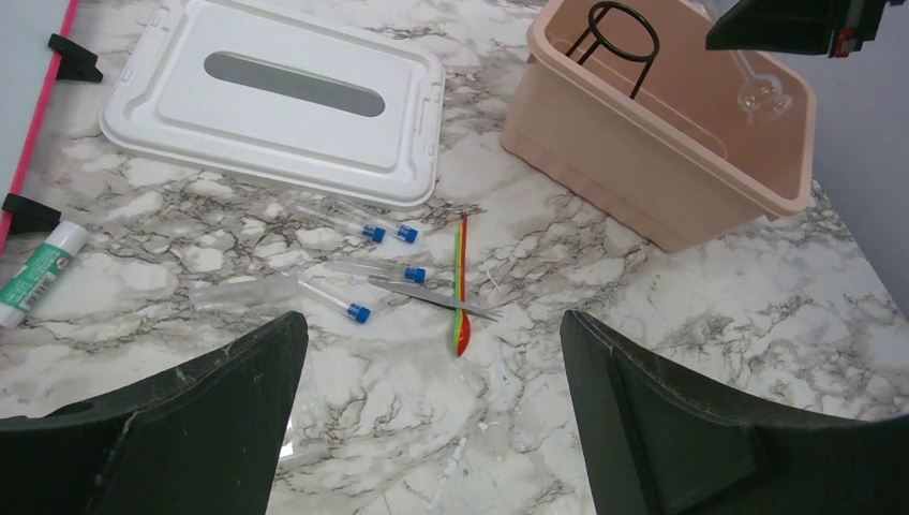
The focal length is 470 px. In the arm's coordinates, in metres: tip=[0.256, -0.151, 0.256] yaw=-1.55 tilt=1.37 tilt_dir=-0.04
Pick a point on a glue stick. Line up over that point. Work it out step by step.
Glue stick: at (38, 274)
Going straight down, the gripper lands at: (352, 430)
Gap right in the picture ≈ -0.226 m
Gap up in the picture ≈ 0.090 m
Picture right, in the arm's axes = (cos(yaw), sin(yaw)) = (cos(-1.55), sin(-1.55)) = (0.021, -1.000)
Picture up, in the arm's axes = (-sin(yaw), cos(yaw)) = (1.000, 0.021)
Move = gap right × picture right + gap up × picture up = -0.226 × (0.021, -1.000) + 0.090 × (1.000, 0.021) = (0.085, 0.228) m
New position = tip + move = (0.256, -0.151) + (0.085, 0.228) = (0.341, 0.077) m
Distance to move = √(0.085² + 0.228²) = 0.243 m
Lined up before moving (within 0.02 m)? 0.243 ≥ 0.02, so no
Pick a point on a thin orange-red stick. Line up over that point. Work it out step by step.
Thin orange-red stick: at (462, 284)
Going straight down, the gripper lands at: (352, 430)
Gap right in the picture ≈ 0.087 m
Gap up in the picture ≈ 0.131 m
Picture right, in the arm's axes = (cos(yaw), sin(yaw)) = (cos(-1.55), sin(-1.55)) = (0.021, -1.000)
Picture up, in the arm's axes = (-sin(yaw), cos(yaw)) = (1.000, 0.021)
Move = gap right × picture right + gap up × picture up = 0.087 × (0.021, -1.000) + 0.131 × (1.000, 0.021) = (0.133, -0.084) m
New position = tip + move = (0.256, -0.151) + (0.133, -0.084) = (0.389, -0.235) m
Distance to move = √(0.133² + (-0.084)²) = 0.157 m
Lined up before moving (within 0.02 m)? 0.157 ≥ 0.02, so no
